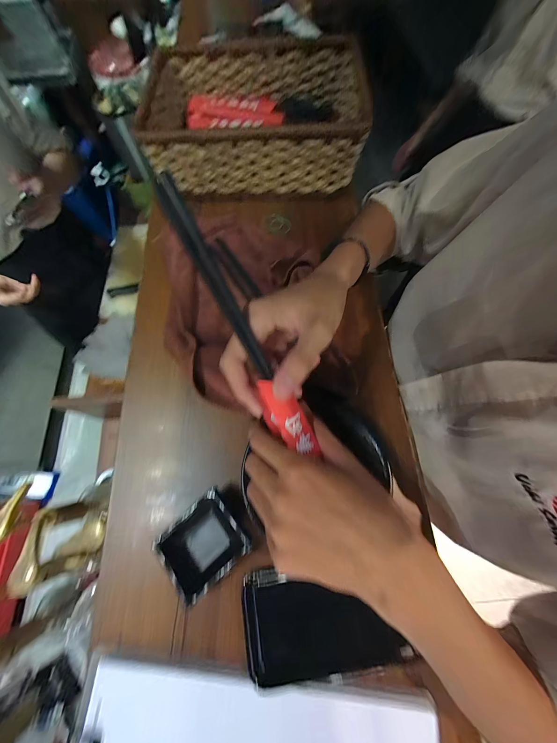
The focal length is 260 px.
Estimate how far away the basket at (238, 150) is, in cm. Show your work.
Edges: (135, 116), (371, 114)
Physical size ≈ 39.2 cm
Size in pixels = √((371 − 135)² + (116 − 114)²) = 236 px
Distance = focal length × physical size ÷ size in pixels = 260 × 39.2 ÷ 236 = 43.2 cm
